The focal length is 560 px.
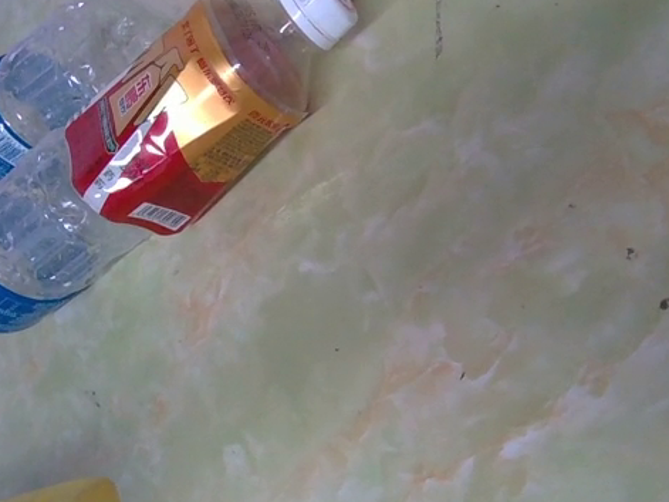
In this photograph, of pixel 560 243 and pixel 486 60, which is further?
pixel 486 60

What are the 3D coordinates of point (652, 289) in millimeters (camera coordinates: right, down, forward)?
(92, 11, 152)

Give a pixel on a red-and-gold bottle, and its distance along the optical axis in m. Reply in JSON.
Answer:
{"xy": [191, 113], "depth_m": 0.216}

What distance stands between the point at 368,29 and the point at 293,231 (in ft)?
0.298

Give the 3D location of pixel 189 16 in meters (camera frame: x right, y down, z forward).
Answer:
(-0.053, -0.086, 0.215)

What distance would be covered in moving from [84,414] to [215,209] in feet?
0.446

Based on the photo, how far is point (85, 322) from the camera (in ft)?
1.051

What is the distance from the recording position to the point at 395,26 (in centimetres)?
22.9

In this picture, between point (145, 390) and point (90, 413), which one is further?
point (90, 413)

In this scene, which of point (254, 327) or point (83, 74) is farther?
point (83, 74)

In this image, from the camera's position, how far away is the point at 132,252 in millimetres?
306

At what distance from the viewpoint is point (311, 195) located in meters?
0.238

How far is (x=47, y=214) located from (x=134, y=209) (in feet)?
0.140

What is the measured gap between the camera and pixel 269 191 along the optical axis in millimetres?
254

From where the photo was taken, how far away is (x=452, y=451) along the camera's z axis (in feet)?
0.583

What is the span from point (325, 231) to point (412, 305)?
0.052m

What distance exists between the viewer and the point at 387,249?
210 millimetres

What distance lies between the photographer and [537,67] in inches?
7.40
